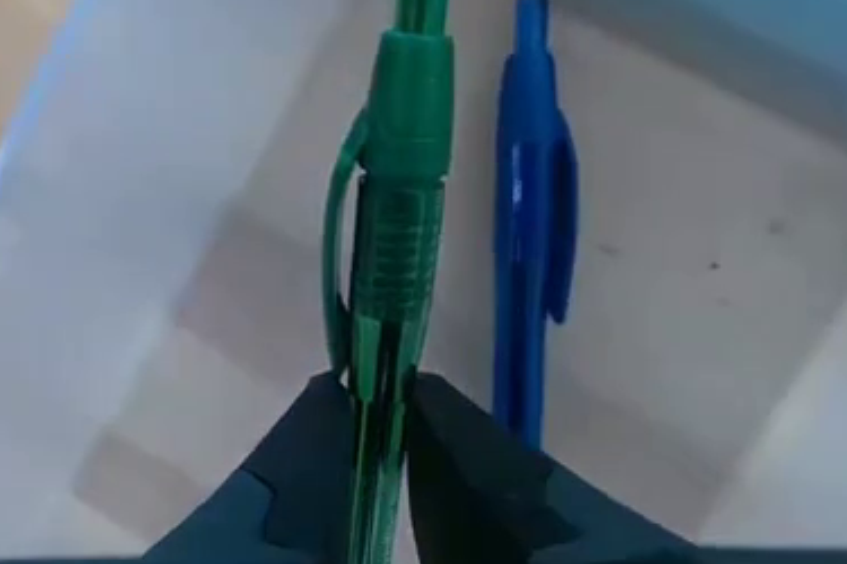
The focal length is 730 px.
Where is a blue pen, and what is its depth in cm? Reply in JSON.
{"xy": [531, 190], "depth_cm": 13.0}
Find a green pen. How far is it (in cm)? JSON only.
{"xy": [396, 213], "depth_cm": 9.6}
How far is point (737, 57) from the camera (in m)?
0.131
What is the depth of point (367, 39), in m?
0.145
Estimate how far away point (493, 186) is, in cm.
13.9
